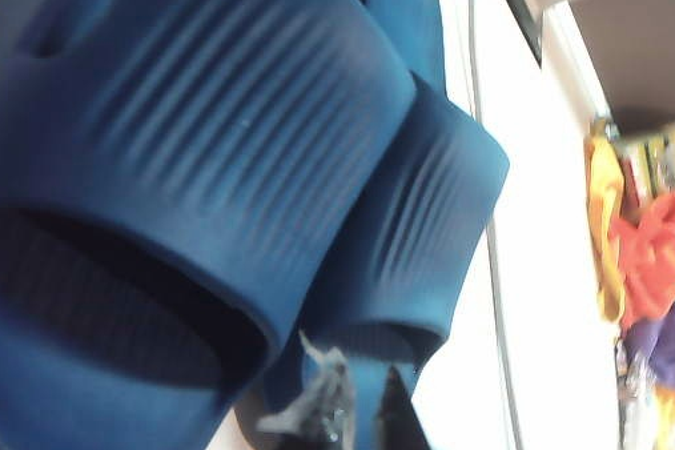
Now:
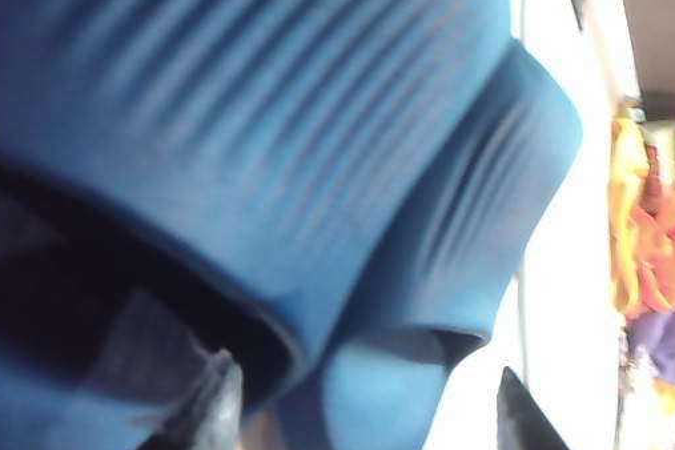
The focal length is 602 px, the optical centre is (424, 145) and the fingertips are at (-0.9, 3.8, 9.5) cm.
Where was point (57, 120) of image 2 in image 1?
[96, 184]
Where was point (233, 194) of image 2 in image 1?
[211, 222]
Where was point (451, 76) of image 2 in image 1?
[366, 125]
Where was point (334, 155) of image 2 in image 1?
[281, 190]
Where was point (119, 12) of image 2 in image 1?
[130, 114]
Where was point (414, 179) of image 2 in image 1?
[350, 203]
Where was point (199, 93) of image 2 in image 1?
[184, 158]
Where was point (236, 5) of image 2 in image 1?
[204, 100]
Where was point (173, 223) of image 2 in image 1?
[172, 243]
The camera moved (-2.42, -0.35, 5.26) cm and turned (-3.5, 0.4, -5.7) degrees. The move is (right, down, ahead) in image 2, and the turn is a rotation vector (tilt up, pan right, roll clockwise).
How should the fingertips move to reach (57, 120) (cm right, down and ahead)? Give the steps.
In image 1: (96, 184)
Lens distortion: small
Without the rotation = (96, 184) rotated by (3.5, -0.4, 5.7) degrees = (90, 114)
Shift in x = 90 - 57 = 33 px
Pixels from centre = 90 - 424 = -334 px
Depth = (focal length * move right - pixels from centre * move ahead) / shift = (602 * (-2.42) - (-334) * 5.26) / 33 = (-1456.84 - (-1756.84)) / 33 = 300 / 33 = 9.1 cm
Right of the camera = (x - centre x) * depth / focal length = (57 - 424) * 9.1 / 602 = -5.5 cm
Down from the camera = (y - centre y) * depth / focal length = (120 - 145) * 9.1 / 602 = -0.4 cm
From the fingertips = (right, down, depth) - fingertips = (-5.5, -0.4, 9.1) - (-0.9, 3.8, 9.5) = (-4.6, -4.2, -0.4) cm
Would the fingertips close on that exact spot? no
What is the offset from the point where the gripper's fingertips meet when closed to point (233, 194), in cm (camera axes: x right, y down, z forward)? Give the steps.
In image 1: (211, 222)
Lens distortion: small
Without the rotation = (211, 222) rotated by (3.5, -0.4, 5.7) degrees = (203, 163)
Shift in y = 163 - 194 = -31 px
Pixels from centre = 163 - 145 = 18 px
Depth = (focal length * move down - pixels from centre * move ahead) / shift = (602 * (-0.35) - 18 * 5.26) / (-31) = (-210.7 - 94.68) / (-31) = -305.38 / (-31) = 9.9 cm
Right of the camera = (x - centre x) * depth / focal length = (233 - 424) * 9.9 / 602 = -3.1 cm
Down from the camera = (y - centre y) * depth / focal length = (194 - 145) * 9.9 / 602 = 0.8 cm
From the fingertips = (right, down, depth) - fingertips = (-3.1, 0.8, 9.9) - (-0.9, 3.8, 9.5) = (-2.2, -3.0, 0.4) cm
Would the fingertips close on that exact spot? no
